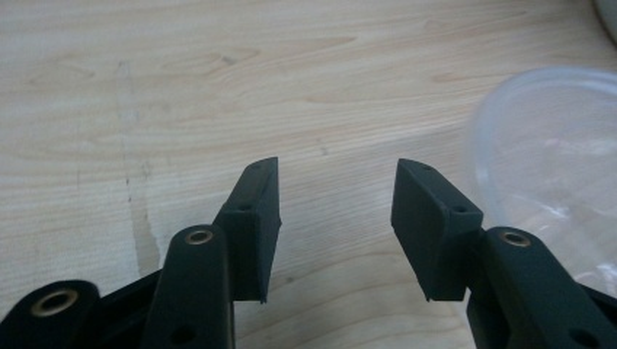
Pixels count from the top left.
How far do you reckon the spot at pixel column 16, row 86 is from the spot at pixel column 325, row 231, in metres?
Approximately 0.189 metres.
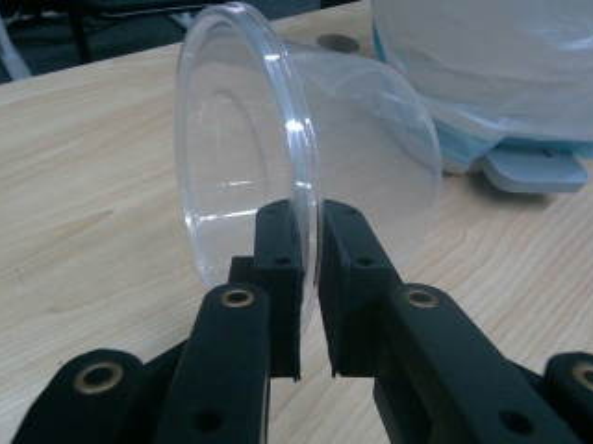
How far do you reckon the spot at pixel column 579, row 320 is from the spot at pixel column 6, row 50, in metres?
Approximately 1.803 metres.
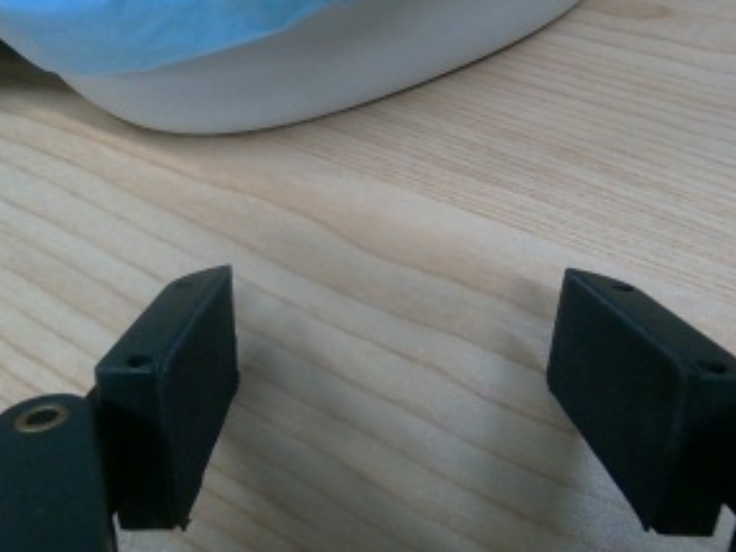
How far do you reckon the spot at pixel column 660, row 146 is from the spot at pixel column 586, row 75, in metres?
Approximately 0.029 metres.
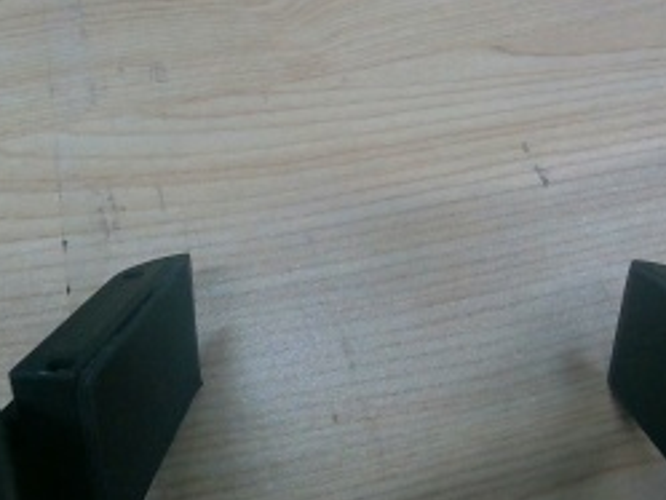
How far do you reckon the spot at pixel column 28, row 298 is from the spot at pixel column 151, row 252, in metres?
Approximately 0.025 metres.
